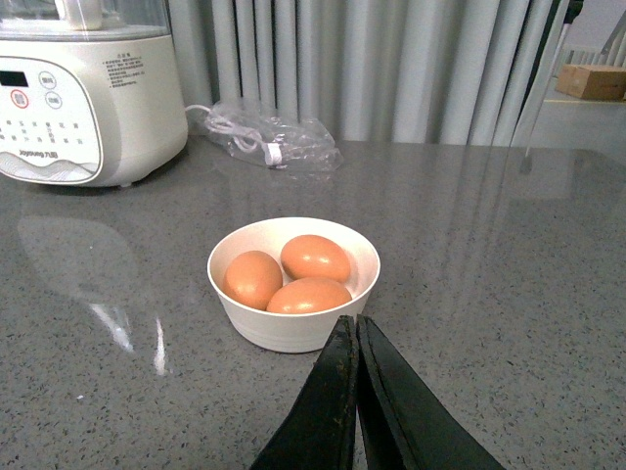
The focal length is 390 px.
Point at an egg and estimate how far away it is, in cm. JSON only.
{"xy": [307, 294], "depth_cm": 24.4}
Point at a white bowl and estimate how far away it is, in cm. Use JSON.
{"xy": [277, 332], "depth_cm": 23.4}
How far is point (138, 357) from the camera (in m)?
0.252
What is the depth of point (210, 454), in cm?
19.8
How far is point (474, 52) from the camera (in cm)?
59.5
